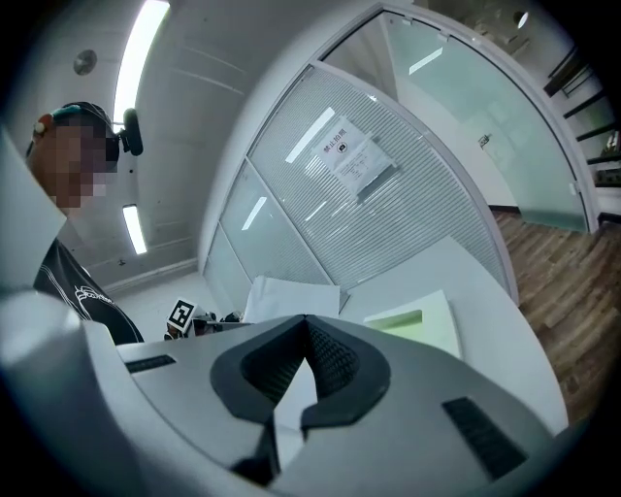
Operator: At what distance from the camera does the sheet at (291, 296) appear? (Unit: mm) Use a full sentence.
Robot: Along the camera's viewing axis, the sheet at (291, 296) is 327 millimetres out.
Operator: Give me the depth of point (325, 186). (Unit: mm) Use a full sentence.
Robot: As far as I can tell, point (325, 186) is 1027 millimetres from the camera.
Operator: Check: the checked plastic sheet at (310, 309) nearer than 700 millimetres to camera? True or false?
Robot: I can't see the checked plastic sheet here.
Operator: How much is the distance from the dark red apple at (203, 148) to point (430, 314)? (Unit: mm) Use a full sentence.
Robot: I don't see a dark red apple.
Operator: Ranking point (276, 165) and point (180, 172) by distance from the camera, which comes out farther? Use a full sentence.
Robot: Between point (276, 165) and point (180, 172), the one lying at greater depth is point (180, 172).
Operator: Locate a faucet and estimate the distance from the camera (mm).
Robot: This image doesn't seem to have a faucet in it.
